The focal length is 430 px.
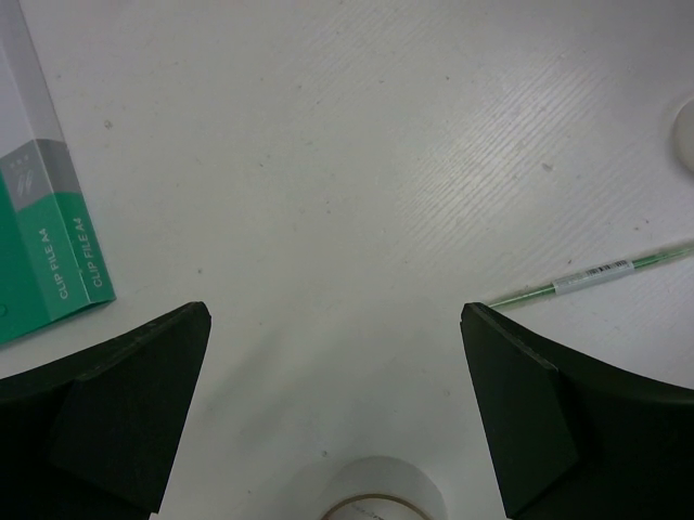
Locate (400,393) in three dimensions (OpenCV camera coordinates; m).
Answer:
(0.033, 0.084, 0.277)

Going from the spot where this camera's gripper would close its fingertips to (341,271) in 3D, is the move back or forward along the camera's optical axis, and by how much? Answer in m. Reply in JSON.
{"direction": "forward", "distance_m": 0.134}

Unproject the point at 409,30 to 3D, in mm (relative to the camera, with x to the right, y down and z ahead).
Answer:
(39, -156, 279)

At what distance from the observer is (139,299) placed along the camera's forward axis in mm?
303

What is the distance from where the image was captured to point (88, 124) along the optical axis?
1.019 ft

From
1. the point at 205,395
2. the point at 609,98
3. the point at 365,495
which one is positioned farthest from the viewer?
the point at 205,395

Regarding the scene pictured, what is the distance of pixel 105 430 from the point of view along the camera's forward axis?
0.293 ft

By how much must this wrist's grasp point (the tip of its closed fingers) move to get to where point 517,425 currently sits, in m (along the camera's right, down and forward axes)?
(0.046, 0.022, -0.048)

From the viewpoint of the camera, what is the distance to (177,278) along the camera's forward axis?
30.0 cm

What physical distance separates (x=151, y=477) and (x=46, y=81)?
0.335 meters

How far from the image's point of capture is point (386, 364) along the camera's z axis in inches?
10.98

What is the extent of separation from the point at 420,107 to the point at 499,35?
0.068 meters

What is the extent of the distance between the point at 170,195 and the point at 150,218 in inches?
0.89

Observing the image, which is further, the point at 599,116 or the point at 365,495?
the point at 599,116

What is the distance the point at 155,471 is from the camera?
111 mm

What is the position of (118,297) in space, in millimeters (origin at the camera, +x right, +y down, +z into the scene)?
(-168, 23, 306)

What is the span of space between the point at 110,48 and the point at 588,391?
370mm

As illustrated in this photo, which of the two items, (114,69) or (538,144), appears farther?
(114,69)

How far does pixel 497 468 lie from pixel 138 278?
0.273 meters

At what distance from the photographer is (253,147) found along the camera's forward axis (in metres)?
0.293

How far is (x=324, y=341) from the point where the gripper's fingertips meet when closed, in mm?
140

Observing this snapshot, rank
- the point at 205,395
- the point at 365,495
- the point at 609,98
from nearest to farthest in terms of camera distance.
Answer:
the point at 365,495 → the point at 609,98 → the point at 205,395

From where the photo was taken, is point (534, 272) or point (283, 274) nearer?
point (534, 272)

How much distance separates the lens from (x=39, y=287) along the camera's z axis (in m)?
0.294

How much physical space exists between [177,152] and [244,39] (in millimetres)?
92

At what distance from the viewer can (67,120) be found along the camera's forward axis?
31.3 centimetres

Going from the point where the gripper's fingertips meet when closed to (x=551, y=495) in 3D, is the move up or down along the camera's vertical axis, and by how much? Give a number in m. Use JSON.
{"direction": "down", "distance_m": 0.030}
